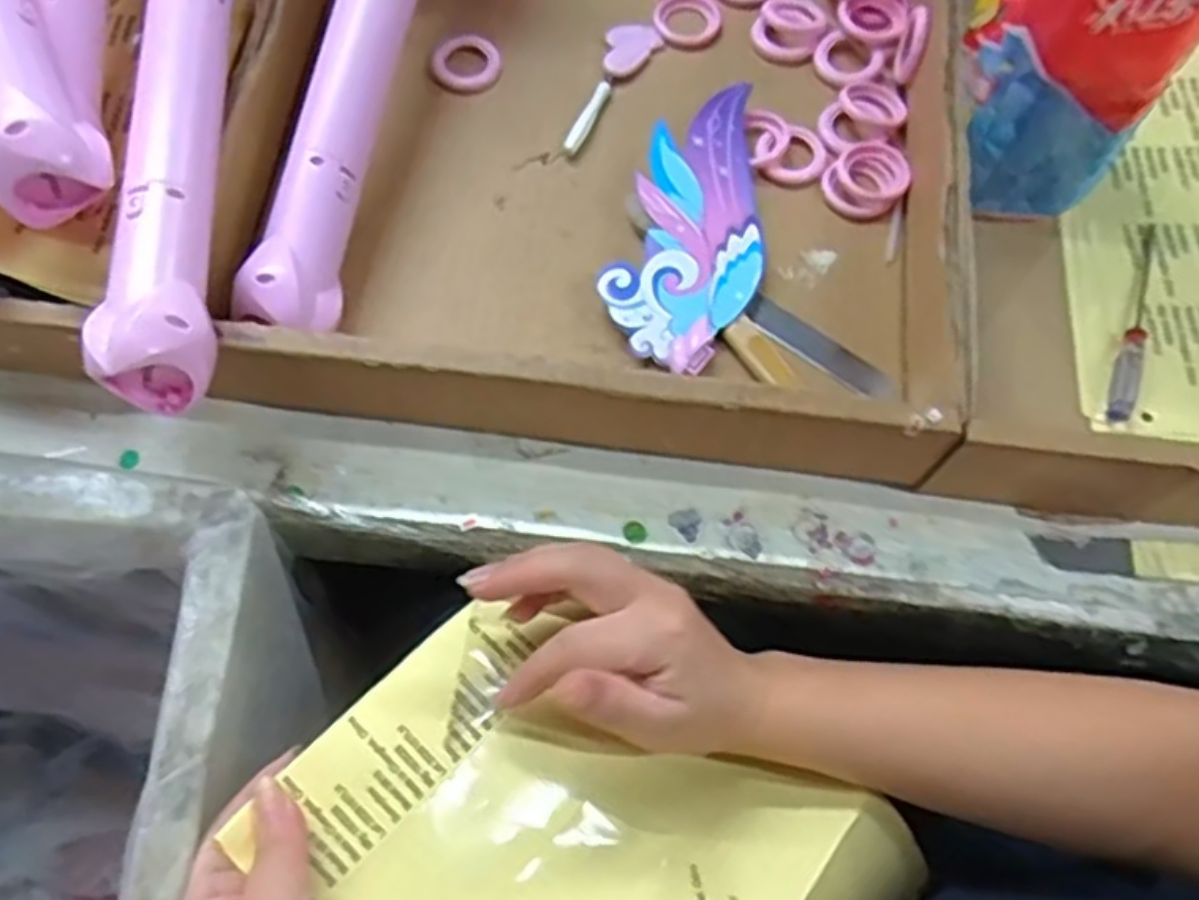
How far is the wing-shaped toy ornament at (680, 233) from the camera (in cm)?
47.1
